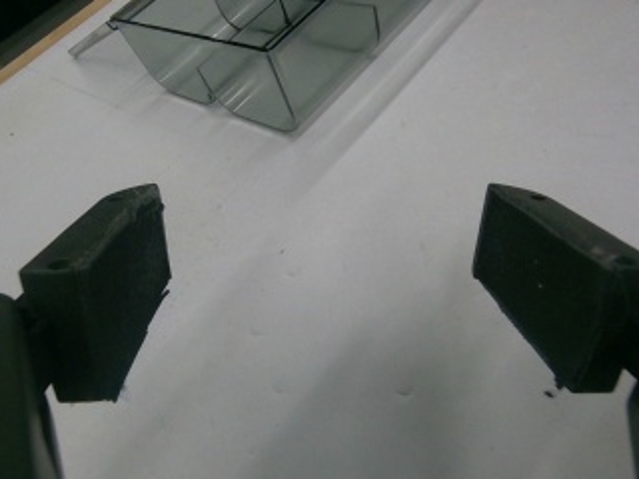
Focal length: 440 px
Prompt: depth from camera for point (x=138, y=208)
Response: around 9.1 centimeters

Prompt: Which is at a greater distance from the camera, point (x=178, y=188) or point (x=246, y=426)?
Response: point (x=178, y=188)

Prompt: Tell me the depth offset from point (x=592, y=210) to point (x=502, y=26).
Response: around 6.3 centimeters

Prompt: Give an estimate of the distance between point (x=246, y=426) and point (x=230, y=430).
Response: around 0.5 centimeters

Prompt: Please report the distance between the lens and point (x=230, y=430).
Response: around 12.5 centimeters

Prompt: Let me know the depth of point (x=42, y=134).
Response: around 26.2 centimeters

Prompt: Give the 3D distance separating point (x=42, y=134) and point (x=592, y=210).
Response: around 29.1 centimeters

